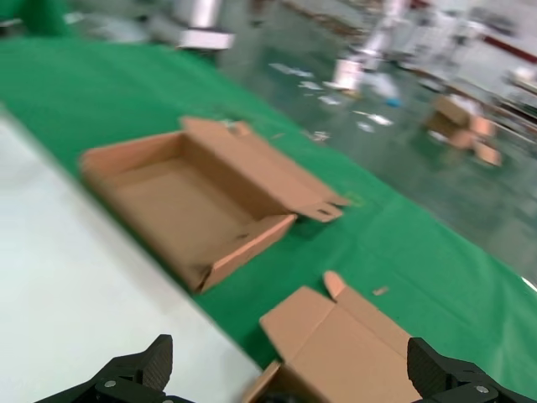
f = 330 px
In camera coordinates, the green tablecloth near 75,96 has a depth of sixty-one centimetres.
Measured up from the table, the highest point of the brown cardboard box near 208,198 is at five centimetres.
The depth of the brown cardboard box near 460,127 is three hundred sixty-four centimetres.
